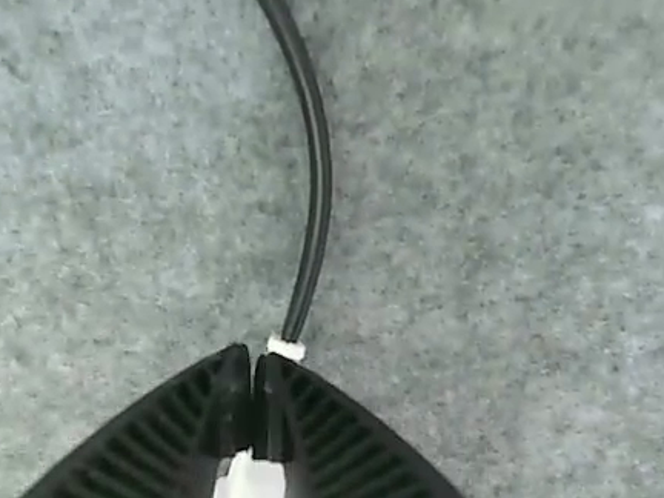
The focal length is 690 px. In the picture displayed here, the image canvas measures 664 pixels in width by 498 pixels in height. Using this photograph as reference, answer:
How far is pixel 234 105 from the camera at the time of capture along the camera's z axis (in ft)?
0.445

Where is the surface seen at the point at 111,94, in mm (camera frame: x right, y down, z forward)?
(-43, -30, 133)

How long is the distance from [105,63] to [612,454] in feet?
0.440

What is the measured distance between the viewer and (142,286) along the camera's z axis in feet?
0.463

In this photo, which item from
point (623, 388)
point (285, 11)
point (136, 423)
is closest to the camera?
point (136, 423)

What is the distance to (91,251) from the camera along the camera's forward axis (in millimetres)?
139

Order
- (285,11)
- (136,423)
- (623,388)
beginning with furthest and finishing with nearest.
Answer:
(623,388) > (285,11) > (136,423)

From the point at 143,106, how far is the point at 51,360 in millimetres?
56

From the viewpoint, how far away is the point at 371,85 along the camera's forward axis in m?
0.137

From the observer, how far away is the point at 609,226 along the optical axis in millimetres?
145

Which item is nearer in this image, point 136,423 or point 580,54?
point 136,423

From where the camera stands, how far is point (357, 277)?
144mm

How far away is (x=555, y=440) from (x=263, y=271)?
7.4cm

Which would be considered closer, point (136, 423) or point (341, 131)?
point (136, 423)

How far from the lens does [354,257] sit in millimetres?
143

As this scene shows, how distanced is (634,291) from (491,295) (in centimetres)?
3.0

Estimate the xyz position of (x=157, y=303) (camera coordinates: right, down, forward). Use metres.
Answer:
(-0.036, 0.011, 0.142)

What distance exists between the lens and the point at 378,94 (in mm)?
137

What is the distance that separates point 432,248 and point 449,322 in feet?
0.054

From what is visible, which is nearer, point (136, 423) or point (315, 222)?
point (136, 423)

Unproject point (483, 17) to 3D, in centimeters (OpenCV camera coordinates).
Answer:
(2.9, -4.4, 13.5)

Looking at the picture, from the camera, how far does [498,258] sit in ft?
0.476

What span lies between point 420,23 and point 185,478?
0.305ft
